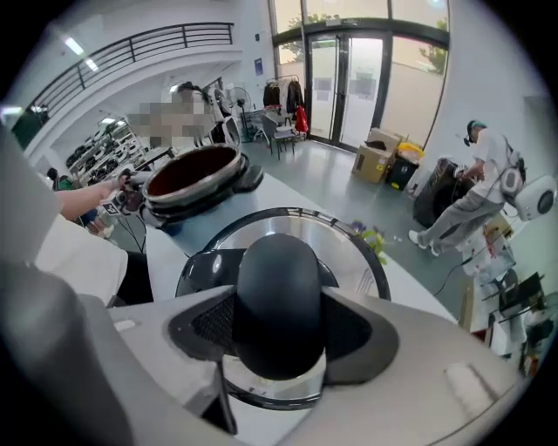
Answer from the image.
Checking the point at column 372, row 197 against the point at column 343, row 145, the one with less depth is the point at column 372, row 197.
The image puts the point at column 264, row 168 at a depth of 7 ft.
Between the point at column 372, row 200 and the point at column 291, row 130, the object deeper in the scene is the point at column 291, row 130.
